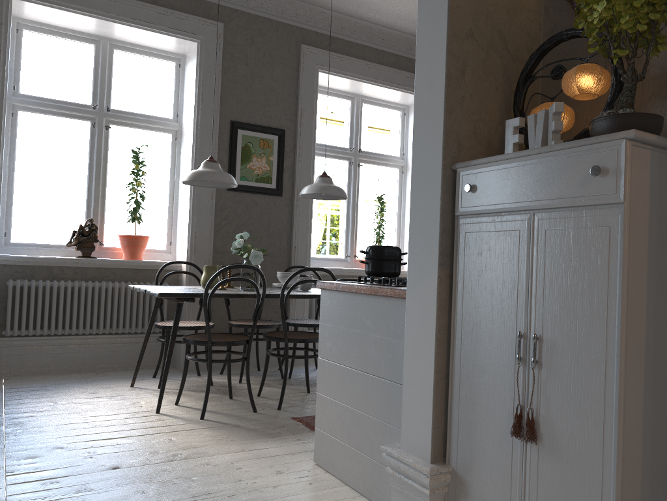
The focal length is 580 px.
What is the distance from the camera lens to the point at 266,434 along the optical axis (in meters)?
3.13

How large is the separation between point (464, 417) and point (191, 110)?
396 centimetres

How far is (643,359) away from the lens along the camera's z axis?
144cm

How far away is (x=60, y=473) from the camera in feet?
8.03

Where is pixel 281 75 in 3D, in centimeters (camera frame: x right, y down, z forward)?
(-71, -161, 530)

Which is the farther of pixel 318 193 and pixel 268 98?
pixel 268 98

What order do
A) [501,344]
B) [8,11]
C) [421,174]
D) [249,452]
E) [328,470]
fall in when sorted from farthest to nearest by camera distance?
[8,11] > [249,452] > [328,470] > [421,174] > [501,344]

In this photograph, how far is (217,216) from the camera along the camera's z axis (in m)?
4.98

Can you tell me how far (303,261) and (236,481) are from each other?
10.0ft

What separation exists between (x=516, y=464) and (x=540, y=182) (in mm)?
812

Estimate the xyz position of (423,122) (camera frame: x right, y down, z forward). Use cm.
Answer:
(23, -45, 204)

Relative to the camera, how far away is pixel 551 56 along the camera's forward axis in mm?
2150

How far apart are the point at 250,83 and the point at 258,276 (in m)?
2.05

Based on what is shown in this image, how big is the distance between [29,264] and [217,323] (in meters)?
1.51

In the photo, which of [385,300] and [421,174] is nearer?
[421,174]

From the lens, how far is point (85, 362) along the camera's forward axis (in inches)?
182

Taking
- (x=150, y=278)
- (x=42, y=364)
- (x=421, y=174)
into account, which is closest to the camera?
(x=421, y=174)

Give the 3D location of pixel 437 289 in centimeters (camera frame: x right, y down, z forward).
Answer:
(26, 13, 193)

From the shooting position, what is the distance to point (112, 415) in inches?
134

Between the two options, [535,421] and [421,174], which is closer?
[535,421]

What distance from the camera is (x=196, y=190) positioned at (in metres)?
4.86

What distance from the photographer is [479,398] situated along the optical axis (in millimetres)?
1800

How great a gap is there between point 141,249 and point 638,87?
160 inches
